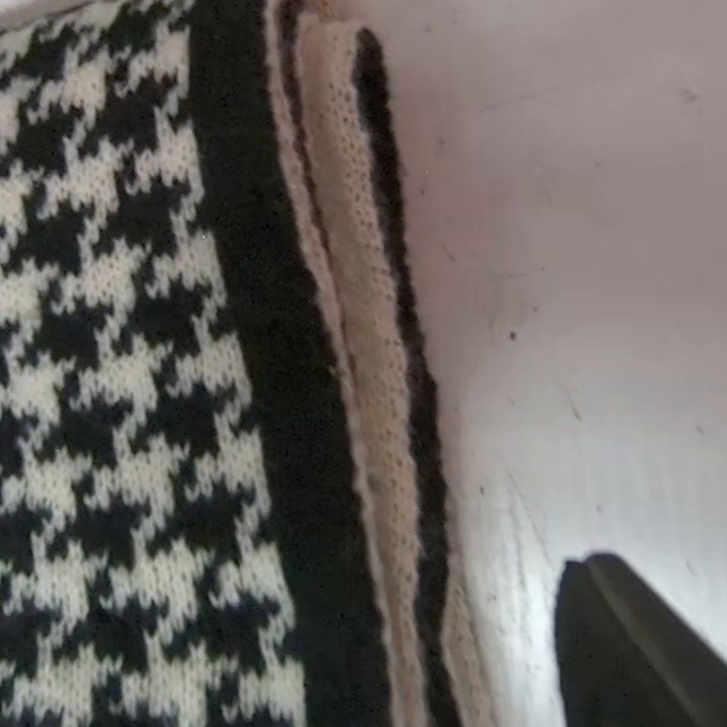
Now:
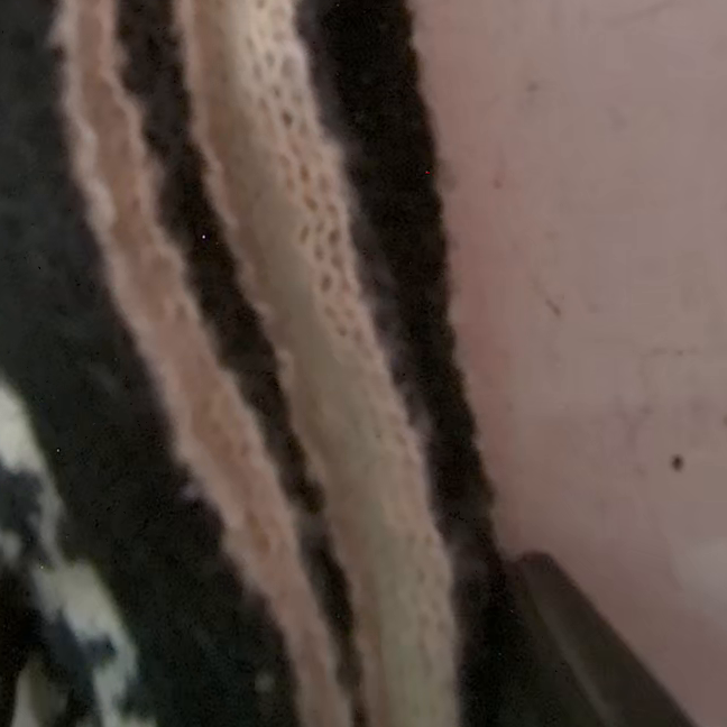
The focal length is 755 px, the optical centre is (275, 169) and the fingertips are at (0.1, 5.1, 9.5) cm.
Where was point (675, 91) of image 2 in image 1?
[509, 143]
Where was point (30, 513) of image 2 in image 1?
[192, 314]
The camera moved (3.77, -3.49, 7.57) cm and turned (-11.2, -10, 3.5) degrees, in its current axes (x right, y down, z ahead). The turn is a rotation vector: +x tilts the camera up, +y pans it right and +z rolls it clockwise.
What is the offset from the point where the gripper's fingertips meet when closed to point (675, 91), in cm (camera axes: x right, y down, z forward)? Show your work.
In image 1: (509, 143)
Lens distortion: small
Corrected for the turn = (509, 143) rotated by (11.2, 10, -3.5) degrees = (666, -36)
Disparity in y = -36 - 91 = -127 px
Pixels from centre = -36 - 169 = -205 px
Depth = (focal length · move down - pixels from centre · move ahead) / disparity = (755 · (-3.49) - (-205) · 7.57) / (-127) = (-2634.95 - (-1551.85)) / (-127) = -1083.1 / (-127) = 8.5 cm
Right of the camera = (x - centre x) · depth / focal length = (675 - 275) · 8.5 / 755 = 4.5 cm
Down from the camera = (y - centre y) · depth / focal length = (91 - 169) · 8.5 / 755 = -0.9 cm
Offset = (right, down, depth) - fingertips = (4.5, -0.9, 8.5) - (0.1, 5.1, 9.5) = (4.4, -6.0, -1.0) cm
Between the fingers? no
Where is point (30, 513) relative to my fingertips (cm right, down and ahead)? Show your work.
In image 1: (192, 314)
Lens distortion: small
Corrected for the turn = (192, 314) rotated by (11.2, 10, -3.5) degrees = (329, 165)
Disparity in y = 165 - 513 = -348 px
Pixels from centre = 165 - 169 = -4 px
Depth = (focal length · move down - pixels from centre · move ahead) / disparity = (755 · (-3.49) - (-4) · 7.57) / (-348) = (-2634.95 - (-30.28)) / (-348) = -2604.67 / (-348) = 7.5 cm
Right of the camera ≈ -2.4 cm
Down from the camera ≈ 3.2 cm
Offset = (right, down, depth) - fingertips = (-2.4, 3.2, 7.5) - (0.1, 5.1, 9.5) = (-2.5, -1.9, -2.0) cm
Between the fingers? no
